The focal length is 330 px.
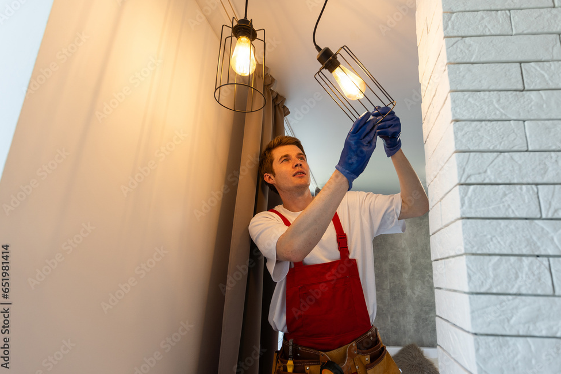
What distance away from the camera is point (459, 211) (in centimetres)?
56

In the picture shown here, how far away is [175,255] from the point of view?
3.97ft

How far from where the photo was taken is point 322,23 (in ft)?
5.35

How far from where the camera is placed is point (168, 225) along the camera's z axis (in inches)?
46.6

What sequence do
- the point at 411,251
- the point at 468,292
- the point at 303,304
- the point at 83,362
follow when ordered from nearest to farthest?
the point at 468,292 < the point at 83,362 < the point at 303,304 < the point at 411,251

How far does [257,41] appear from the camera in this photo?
180 cm

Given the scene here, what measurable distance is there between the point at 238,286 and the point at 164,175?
590 millimetres

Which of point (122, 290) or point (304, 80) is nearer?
point (122, 290)

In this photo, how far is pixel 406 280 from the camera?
464cm

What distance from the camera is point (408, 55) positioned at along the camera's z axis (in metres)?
1.85

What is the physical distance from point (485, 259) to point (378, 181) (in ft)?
11.9

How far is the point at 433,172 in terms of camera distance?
0.73 meters

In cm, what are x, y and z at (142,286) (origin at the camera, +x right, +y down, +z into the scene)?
(-43, 31, 102)

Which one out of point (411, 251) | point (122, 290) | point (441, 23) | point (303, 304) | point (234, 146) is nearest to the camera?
point (441, 23)

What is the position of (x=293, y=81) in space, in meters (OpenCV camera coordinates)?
(0.08, -0.67, 2.12)

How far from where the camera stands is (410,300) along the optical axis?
180 inches

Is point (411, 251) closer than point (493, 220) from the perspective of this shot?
No

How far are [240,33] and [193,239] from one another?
2.60ft

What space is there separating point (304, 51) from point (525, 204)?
152 centimetres

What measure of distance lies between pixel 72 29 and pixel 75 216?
439 mm

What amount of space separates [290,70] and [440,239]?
1576mm

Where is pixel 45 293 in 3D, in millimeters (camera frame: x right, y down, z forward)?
(-488, 221, 690)

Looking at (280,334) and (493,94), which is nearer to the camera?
(493,94)
